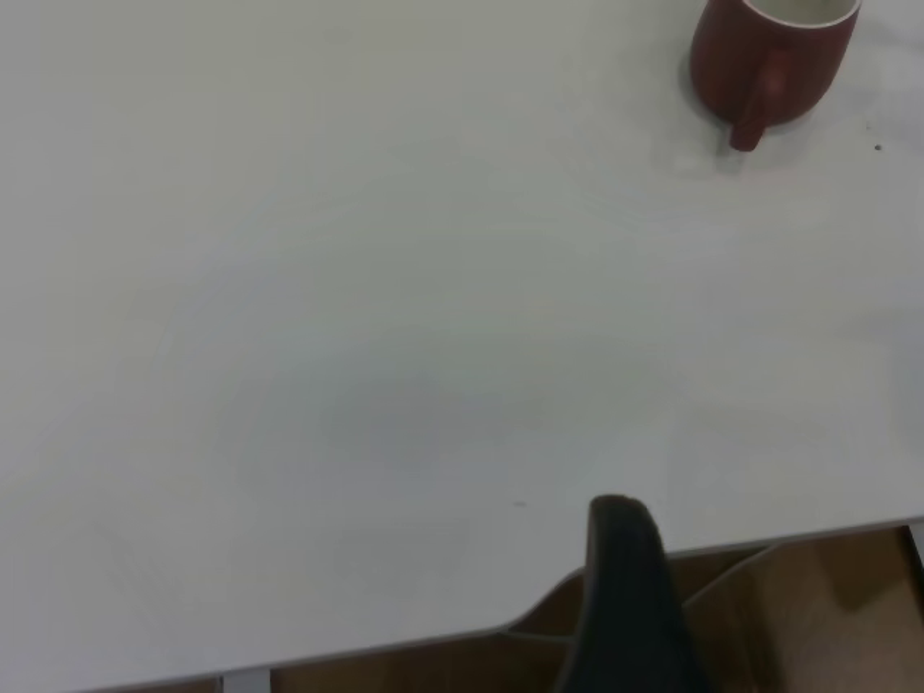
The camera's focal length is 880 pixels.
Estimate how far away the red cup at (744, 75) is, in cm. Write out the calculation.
True size: about 8.7 cm
Edges: (690, 75), (835, 75)
Apparent size = 835 - 690 = 145 px
Distance = focal length * true size / apparent size = 880 * 8.7 / 145 = 52.8 cm
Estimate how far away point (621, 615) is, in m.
0.094
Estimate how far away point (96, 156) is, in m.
0.557
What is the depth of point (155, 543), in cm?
45.5
